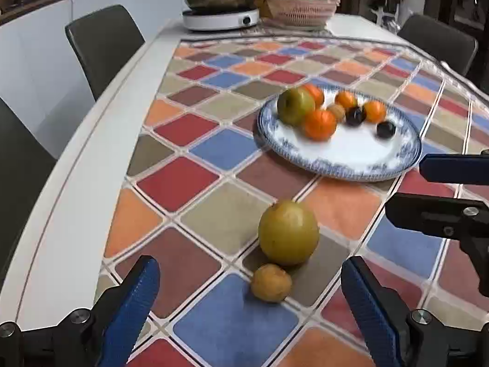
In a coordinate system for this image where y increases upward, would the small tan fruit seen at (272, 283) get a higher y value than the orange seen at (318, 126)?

No

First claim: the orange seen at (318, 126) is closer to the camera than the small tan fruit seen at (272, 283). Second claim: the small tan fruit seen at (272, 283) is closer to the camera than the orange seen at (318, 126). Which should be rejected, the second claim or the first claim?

The first claim

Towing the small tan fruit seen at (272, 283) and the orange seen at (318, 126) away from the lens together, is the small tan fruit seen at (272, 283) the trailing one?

Yes

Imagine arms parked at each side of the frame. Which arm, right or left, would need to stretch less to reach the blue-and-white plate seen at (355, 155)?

Right

